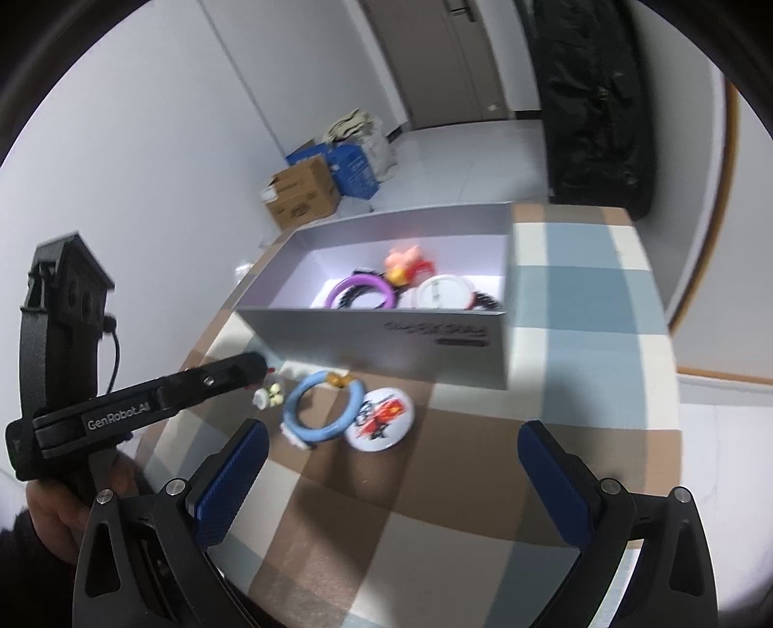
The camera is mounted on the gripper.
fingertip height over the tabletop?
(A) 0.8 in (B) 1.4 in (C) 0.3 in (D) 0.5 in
B
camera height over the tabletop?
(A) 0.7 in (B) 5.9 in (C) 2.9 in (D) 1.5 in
B
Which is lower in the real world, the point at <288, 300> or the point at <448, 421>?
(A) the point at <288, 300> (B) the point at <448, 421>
B
